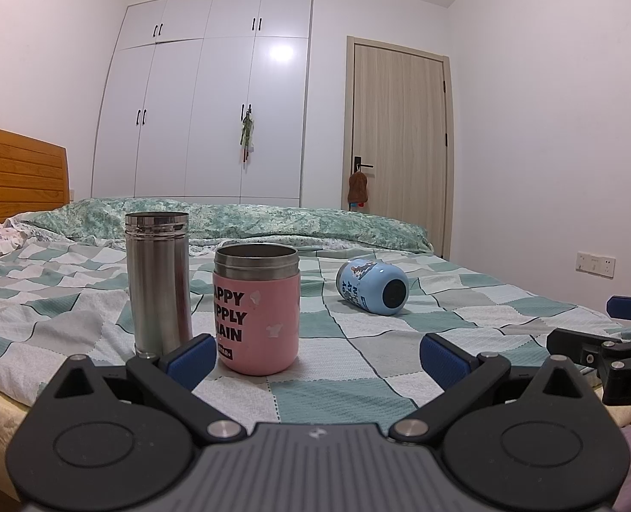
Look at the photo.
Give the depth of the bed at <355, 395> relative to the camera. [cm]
Around 24.2 cm.
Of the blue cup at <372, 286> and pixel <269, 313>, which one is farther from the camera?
The blue cup at <372, 286>.
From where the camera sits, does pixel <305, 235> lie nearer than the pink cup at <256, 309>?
No.
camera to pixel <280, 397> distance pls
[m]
Around 0.235 m.
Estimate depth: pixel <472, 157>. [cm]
Around 220.6 cm.
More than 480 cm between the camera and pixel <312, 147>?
No.
